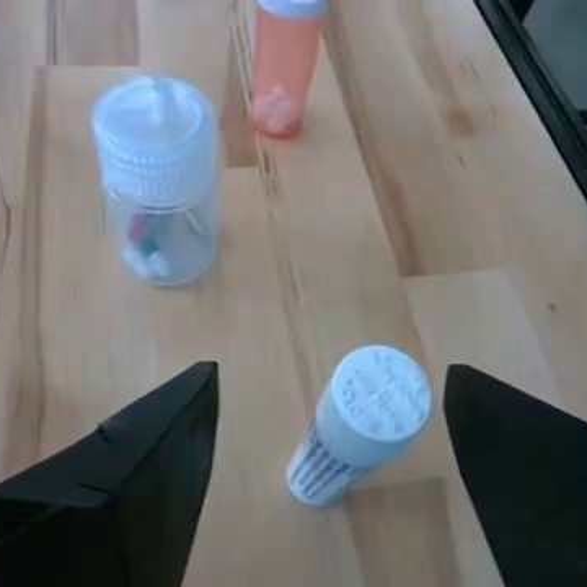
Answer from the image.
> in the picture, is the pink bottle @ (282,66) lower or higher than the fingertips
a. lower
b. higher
b
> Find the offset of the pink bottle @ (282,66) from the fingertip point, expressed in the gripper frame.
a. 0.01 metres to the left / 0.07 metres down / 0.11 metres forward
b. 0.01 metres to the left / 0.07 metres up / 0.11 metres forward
b
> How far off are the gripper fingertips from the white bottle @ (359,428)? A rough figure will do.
0.02 metres
